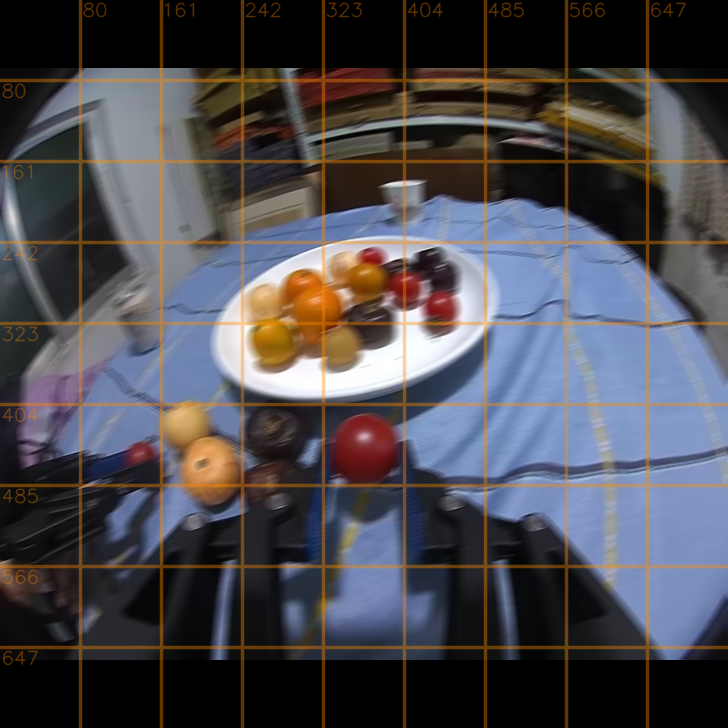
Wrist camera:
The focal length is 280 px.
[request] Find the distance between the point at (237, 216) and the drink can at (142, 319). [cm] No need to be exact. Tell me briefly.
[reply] Around 138 cm, point to point.
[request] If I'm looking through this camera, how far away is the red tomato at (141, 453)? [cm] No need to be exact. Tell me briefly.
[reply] That's 16 cm.
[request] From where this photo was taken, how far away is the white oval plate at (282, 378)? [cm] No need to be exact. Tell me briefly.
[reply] It's 21 cm away.
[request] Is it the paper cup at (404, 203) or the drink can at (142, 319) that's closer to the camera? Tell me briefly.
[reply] The drink can sits closer.
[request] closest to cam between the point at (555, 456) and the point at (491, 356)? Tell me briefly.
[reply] The point at (555, 456) is in front.
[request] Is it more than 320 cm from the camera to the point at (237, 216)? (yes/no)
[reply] no
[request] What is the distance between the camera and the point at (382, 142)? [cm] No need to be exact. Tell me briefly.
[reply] It's 99 cm away.
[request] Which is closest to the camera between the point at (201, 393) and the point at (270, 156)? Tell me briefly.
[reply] The point at (201, 393) is nearer the lens.
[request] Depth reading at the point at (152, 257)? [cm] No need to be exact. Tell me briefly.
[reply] It's about 102 cm away.
